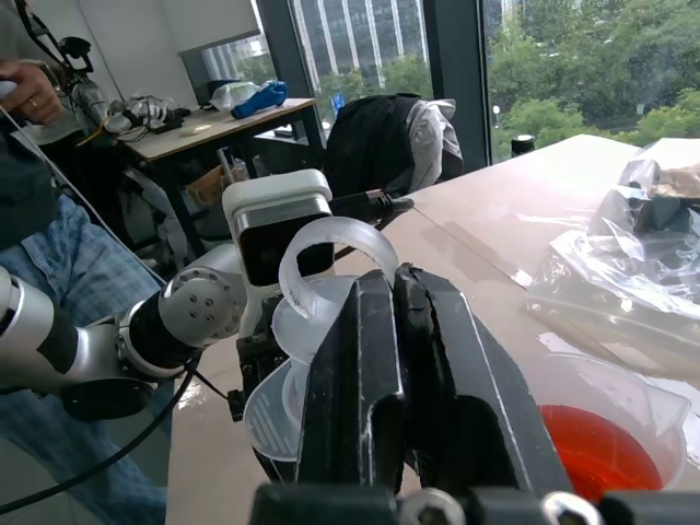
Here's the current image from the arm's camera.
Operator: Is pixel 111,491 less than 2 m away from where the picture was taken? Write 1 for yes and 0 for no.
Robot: 1
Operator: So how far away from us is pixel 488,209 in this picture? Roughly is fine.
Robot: 0.63 m
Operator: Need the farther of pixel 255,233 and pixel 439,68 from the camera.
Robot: pixel 439,68
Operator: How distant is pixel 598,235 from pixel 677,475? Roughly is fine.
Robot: 0.29 m
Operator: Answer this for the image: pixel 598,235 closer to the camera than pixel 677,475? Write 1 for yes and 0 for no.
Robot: 0
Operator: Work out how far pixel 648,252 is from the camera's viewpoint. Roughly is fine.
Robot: 0.40 m
